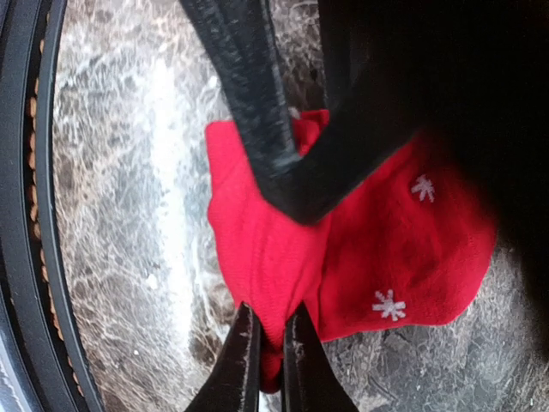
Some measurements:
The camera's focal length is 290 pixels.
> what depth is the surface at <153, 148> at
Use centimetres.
9.9 centimetres from the camera.
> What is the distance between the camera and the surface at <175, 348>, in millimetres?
Depth: 103 millimetres.
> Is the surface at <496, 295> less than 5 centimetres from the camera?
no
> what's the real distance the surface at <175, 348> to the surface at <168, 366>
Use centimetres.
Estimated: 1.0 centimetres.
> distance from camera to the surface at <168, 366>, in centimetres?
Maybe 10.4 centimetres.
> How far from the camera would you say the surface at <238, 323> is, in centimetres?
6.4 centimetres.
